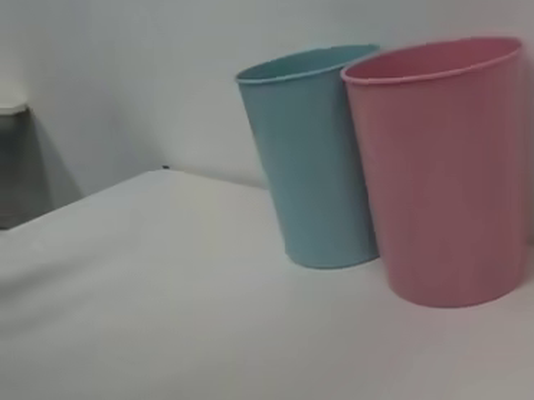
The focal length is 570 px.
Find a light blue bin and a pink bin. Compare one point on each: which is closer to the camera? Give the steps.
Light blue bin: pixel (314, 154), depth ≈ 58.7 cm
Pink bin: pixel (444, 167), depth ≈ 47.6 cm
Depths: 47.6 < 58.7
Closer: pink bin
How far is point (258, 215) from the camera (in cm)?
85.0
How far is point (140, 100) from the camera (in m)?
1.134
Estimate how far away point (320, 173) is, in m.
0.598
